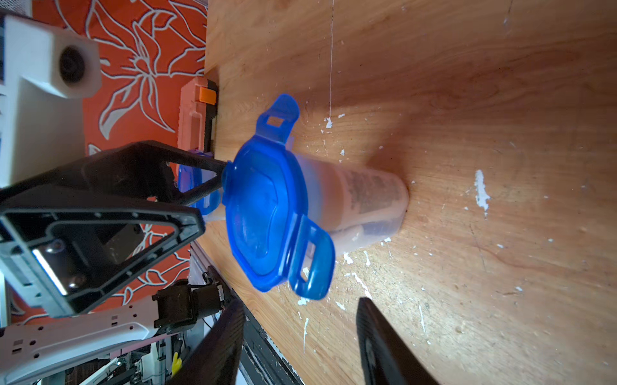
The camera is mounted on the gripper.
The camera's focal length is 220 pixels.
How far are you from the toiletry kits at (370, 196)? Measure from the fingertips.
96 mm
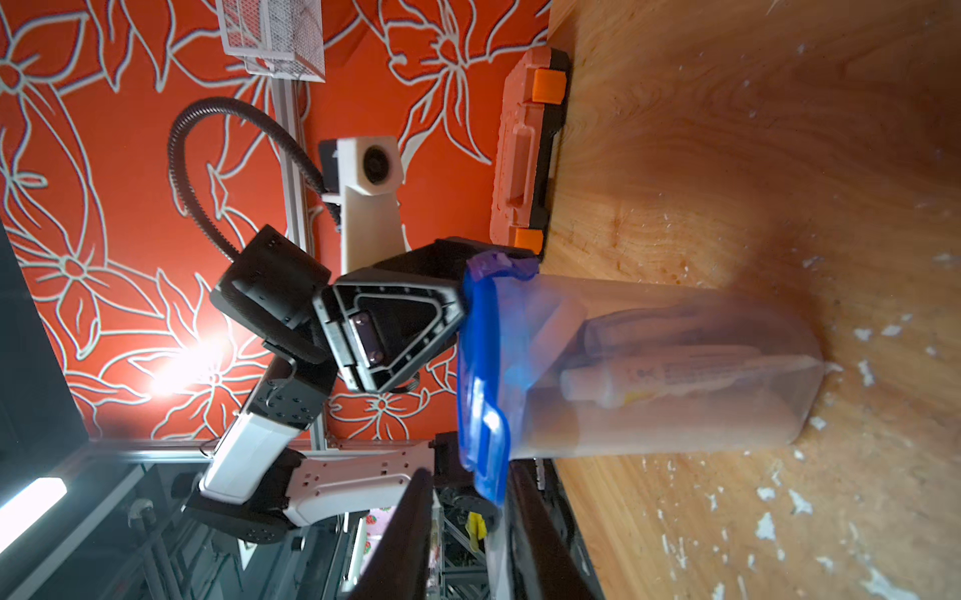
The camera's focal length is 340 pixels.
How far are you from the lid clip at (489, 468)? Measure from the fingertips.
33 mm
